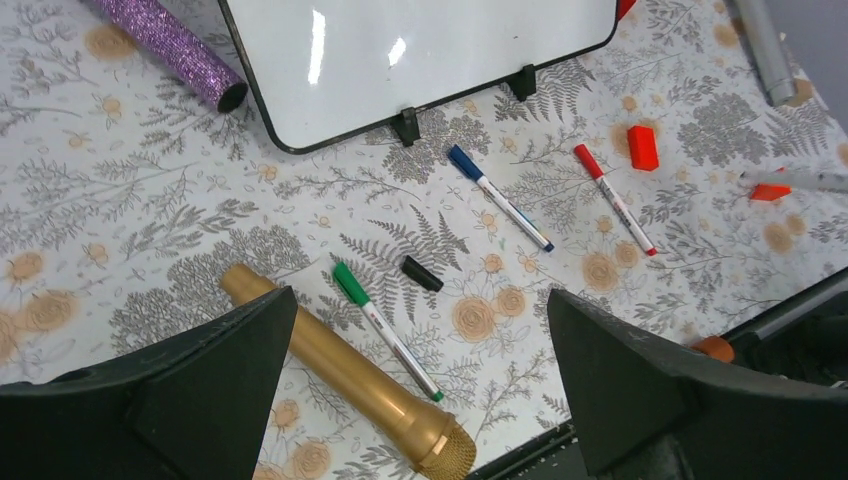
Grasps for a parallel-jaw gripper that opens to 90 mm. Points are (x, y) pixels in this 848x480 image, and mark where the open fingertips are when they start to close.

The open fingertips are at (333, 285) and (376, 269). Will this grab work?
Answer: No

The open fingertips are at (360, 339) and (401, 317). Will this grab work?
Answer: Yes

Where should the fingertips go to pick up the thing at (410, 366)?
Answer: [[371, 346], [401, 322]]

